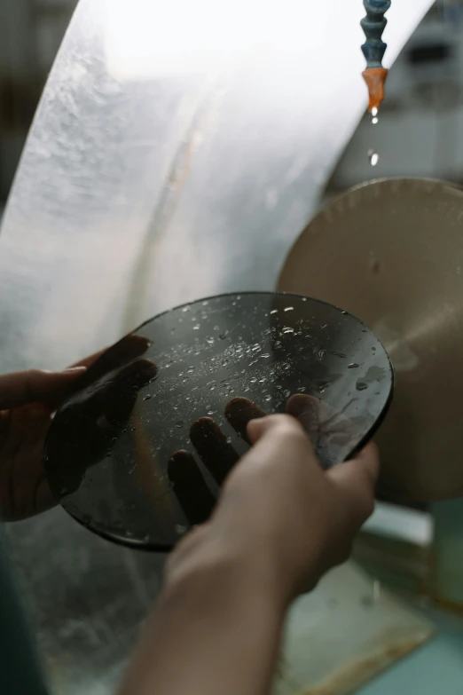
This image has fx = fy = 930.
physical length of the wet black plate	19.3 cm
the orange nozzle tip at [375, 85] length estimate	2.5 cm
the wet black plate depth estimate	50.9 cm
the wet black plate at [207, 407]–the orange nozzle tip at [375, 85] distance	22.8 cm
